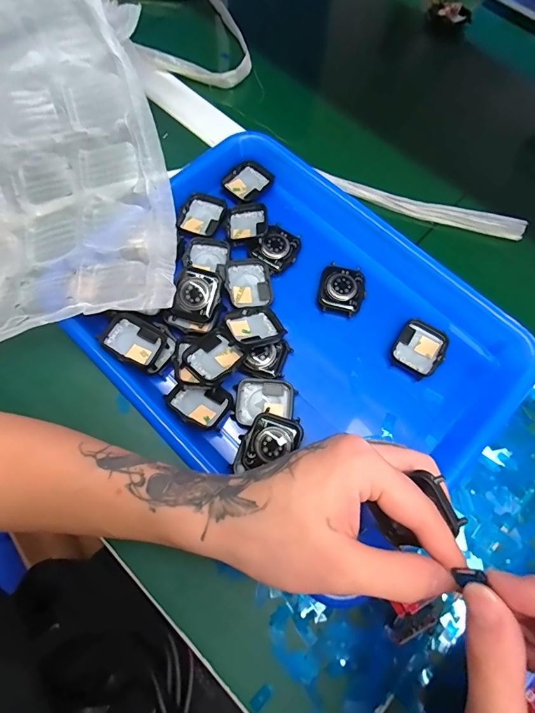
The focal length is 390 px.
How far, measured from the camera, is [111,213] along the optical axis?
1.027ft

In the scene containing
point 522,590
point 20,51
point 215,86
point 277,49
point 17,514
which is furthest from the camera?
point 277,49

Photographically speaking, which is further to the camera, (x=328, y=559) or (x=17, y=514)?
(x=17, y=514)

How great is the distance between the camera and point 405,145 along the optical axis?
235.4 centimetres

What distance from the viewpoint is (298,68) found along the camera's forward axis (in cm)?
158.4

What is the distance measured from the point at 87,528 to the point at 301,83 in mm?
1910

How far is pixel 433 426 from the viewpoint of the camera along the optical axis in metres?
0.301

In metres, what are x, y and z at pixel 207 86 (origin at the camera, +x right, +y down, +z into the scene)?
(-0.064, -0.289, 0.418)

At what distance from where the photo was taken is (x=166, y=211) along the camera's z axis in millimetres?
305

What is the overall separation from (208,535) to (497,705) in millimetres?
132

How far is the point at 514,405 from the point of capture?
284 mm

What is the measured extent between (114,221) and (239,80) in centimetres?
23.6

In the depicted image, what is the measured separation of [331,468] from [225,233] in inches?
9.42

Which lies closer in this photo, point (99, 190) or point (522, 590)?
point (522, 590)

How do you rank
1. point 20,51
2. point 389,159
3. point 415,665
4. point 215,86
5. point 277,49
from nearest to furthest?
point 415,665 < point 20,51 < point 215,86 < point 277,49 < point 389,159

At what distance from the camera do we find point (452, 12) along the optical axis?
0.468 meters

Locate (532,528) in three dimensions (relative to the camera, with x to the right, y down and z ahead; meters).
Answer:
(0.191, 0.124, 0.281)

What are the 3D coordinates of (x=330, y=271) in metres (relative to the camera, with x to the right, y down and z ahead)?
(0.054, -0.073, 0.334)

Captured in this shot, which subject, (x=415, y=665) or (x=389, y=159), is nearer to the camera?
(x=415, y=665)

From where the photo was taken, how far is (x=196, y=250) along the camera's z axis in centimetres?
33.9

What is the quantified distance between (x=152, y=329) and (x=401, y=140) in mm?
2567

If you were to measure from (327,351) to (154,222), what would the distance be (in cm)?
17.3

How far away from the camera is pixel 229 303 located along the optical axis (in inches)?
12.62
